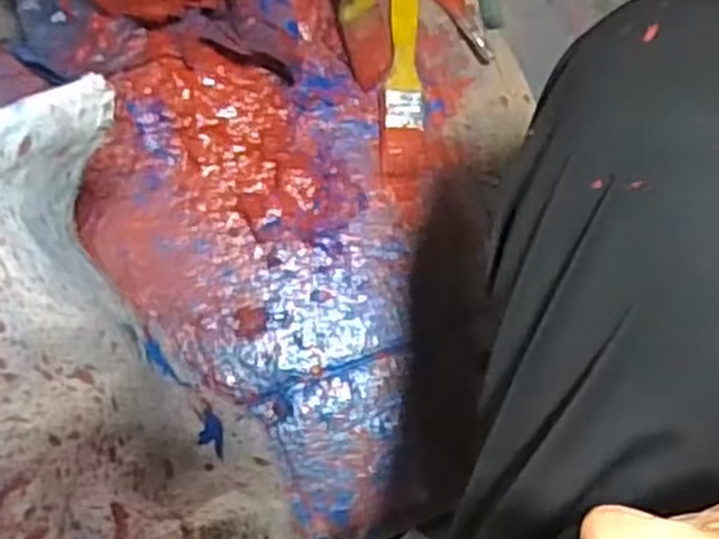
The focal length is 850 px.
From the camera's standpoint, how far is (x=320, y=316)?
685 millimetres

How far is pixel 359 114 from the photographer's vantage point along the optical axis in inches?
28.11

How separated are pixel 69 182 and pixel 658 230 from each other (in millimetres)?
264

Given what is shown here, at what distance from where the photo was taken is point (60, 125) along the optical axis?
0.37 m

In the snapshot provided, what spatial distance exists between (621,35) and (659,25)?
0.047 feet

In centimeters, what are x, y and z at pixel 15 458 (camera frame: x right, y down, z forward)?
(-10.9, 6.1, 27.7)

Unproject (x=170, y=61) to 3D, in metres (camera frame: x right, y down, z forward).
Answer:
(-0.140, -0.153, 0.680)

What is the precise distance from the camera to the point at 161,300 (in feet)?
2.19

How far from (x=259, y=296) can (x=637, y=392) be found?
41.6 cm

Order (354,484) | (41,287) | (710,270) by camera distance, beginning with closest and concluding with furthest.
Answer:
(710,270) < (41,287) < (354,484)

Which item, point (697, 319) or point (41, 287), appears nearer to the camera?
point (697, 319)

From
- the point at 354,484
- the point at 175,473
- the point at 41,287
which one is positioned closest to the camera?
the point at 41,287

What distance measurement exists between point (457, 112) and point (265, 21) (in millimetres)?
197

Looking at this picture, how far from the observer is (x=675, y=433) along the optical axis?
296mm

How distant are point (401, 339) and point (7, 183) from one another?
1.273 feet

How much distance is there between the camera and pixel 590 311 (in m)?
0.32

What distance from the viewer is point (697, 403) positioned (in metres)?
0.29

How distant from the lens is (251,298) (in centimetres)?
67.9

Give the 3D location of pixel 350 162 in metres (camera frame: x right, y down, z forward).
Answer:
(-0.005, -0.084, 0.704)

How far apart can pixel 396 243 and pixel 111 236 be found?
0.22 m

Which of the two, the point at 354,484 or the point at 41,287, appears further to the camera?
the point at 354,484

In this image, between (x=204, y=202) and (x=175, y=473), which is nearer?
(x=175, y=473)

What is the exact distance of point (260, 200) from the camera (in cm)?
68.5
